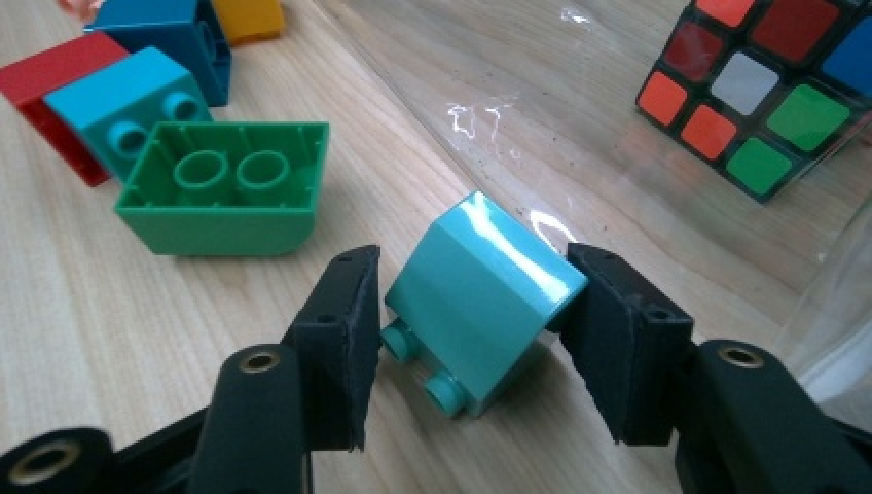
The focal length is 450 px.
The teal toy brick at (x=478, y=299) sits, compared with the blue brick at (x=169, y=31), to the right in the photo.
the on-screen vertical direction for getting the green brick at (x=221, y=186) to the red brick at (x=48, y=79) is up
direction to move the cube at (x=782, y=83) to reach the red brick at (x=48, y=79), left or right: left
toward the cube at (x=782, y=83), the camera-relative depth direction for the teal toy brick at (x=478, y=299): farther
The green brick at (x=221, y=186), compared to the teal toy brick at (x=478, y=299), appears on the left side in the image.
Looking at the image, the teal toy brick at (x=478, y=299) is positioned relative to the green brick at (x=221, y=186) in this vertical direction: down.
